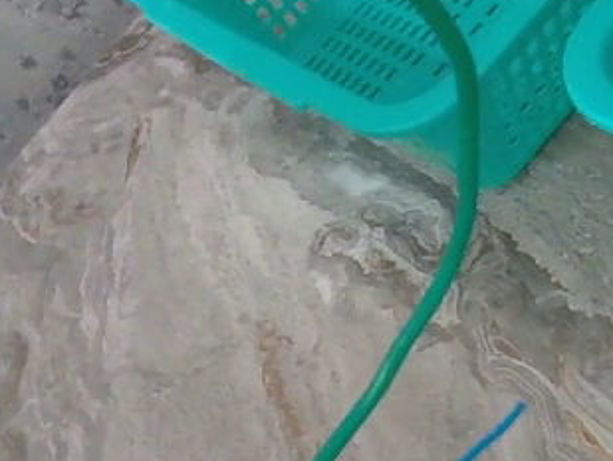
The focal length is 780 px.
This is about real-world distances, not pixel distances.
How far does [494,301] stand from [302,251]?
0.385ft

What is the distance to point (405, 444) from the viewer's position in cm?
32.5

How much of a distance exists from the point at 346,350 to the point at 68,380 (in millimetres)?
180

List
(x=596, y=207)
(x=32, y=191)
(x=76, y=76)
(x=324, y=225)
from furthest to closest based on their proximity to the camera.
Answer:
(x=76, y=76)
(x=32, y=191)
(x=324, y=225)
(x=596, y=207)

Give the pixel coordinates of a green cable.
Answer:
[467, 179]

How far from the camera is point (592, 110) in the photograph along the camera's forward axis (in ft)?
0.765

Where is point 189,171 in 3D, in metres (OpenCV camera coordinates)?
(-0.070, -0.035, 0.501)

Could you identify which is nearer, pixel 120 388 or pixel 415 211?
pixel 415 211

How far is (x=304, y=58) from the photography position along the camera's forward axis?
1.612 ft

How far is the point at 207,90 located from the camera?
0.535m

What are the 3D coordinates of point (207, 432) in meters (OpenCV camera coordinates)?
(-0.048, 0.099, 0.386)

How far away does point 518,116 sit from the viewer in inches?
12.73

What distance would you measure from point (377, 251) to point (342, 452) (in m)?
0.103

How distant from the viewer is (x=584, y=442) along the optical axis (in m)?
0.283

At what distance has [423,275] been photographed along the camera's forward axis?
14.39 inches

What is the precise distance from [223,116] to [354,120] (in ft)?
0.780

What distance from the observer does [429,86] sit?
16.71 inches

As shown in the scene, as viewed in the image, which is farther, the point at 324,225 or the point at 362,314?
the point at 324,225
